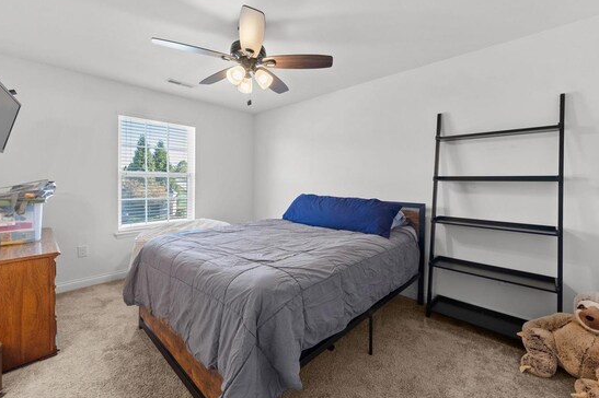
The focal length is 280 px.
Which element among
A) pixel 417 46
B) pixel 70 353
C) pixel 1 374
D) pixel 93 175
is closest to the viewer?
pixel 1 374

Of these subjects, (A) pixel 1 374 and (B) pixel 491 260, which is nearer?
(A) pixel 1 374

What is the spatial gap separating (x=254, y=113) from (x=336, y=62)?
7.55 ft

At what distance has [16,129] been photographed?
2.70 meters

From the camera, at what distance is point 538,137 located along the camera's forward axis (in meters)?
2.22

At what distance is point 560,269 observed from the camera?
200 centimetres

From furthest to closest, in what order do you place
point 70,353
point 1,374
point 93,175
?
point 93,175 > point 70,353 > point 1,374

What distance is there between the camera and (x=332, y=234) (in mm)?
2517

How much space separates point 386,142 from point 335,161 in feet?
2.44

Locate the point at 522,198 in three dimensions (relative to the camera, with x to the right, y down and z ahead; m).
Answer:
(1.87, -0.01, 2.31)

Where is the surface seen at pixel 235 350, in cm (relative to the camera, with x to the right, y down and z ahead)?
(-27, 63, 120)

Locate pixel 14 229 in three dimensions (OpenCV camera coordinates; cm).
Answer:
(-213, 22, 209)

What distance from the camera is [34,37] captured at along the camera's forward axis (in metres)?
2.27

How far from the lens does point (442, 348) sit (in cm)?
210

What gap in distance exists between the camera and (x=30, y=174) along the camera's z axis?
281 cm

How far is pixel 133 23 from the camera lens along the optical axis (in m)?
2.06

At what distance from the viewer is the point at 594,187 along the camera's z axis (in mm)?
2013

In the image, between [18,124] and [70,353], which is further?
[18,124]

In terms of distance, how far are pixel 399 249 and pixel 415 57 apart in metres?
1.85

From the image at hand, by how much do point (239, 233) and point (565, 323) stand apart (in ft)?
8.15

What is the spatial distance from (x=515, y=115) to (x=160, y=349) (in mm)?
3320

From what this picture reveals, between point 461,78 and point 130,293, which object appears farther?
point 461,78

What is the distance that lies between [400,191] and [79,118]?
3658 mm
